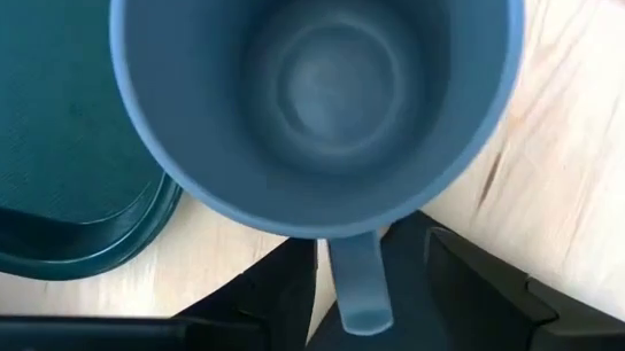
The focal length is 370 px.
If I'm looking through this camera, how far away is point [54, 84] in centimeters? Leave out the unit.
18.1
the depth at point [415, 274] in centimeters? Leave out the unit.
16.8
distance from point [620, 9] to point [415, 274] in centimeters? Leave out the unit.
15.3
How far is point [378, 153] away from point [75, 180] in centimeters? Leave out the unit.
14.6
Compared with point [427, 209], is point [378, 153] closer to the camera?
yes
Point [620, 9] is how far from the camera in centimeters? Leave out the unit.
16.3
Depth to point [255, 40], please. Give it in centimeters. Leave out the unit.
14.4
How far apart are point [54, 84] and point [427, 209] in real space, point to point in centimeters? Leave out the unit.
18.8
